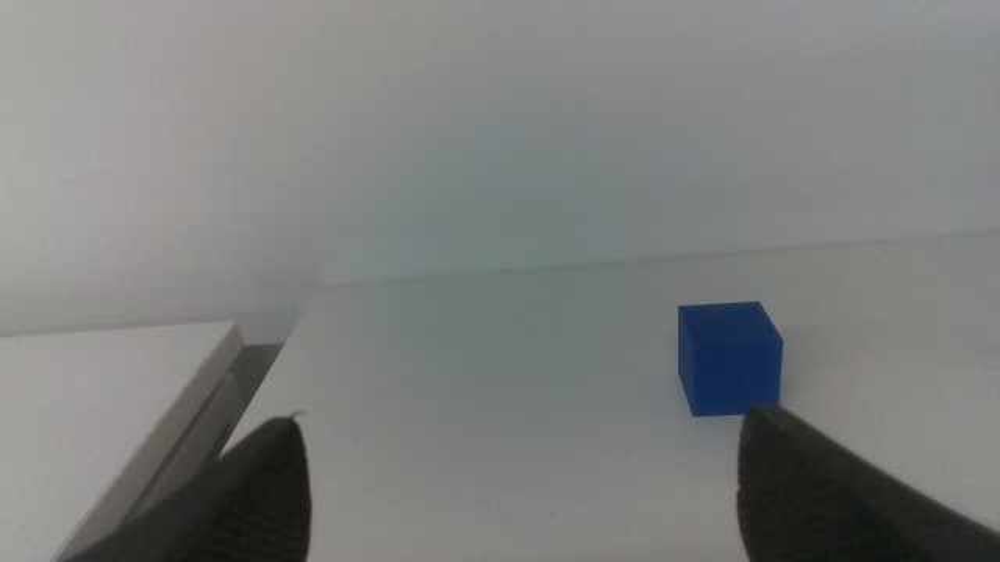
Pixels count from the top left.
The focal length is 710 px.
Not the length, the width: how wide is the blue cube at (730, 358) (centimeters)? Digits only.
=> 5.7
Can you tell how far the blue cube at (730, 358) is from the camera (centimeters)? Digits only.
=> 39.9
